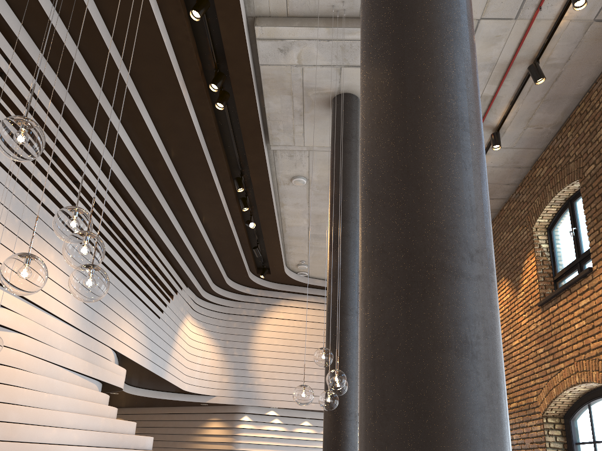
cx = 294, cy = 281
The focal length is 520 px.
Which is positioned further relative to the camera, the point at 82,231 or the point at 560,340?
the point at 560,340

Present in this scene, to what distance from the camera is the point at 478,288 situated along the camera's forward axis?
1297 mm

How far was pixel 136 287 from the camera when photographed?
28.9ft

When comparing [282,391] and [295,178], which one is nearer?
[295,178]

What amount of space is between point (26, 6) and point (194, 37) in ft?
6.50

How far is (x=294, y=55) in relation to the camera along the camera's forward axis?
6254 mm

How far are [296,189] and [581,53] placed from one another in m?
4.90

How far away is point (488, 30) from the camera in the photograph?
593cm

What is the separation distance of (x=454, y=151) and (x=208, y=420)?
44.3ft

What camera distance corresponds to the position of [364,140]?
1.58m

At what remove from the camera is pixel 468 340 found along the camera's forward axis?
1.24 m

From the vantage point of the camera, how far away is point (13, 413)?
5.24 meters

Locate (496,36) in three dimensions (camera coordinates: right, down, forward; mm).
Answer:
(2339, -2845, 6017)

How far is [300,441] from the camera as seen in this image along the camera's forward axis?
14.0 m

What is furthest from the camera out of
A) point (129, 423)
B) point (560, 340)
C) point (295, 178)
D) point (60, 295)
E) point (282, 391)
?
point (282, 391)

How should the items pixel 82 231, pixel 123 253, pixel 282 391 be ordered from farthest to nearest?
pixel 282 391 > pixel 123 253 > pixel 82 231

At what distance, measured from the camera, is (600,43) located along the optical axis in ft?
19.8

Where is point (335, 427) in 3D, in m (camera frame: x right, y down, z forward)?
(0.43, 1.53, 5.43)

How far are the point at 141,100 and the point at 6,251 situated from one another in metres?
2.77

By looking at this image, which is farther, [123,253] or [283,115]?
[123,253]

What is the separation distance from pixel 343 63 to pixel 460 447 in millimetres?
6019

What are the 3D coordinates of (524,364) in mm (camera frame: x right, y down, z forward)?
(3797, 1384, 8589)

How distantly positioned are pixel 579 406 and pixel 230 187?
6.50 metres
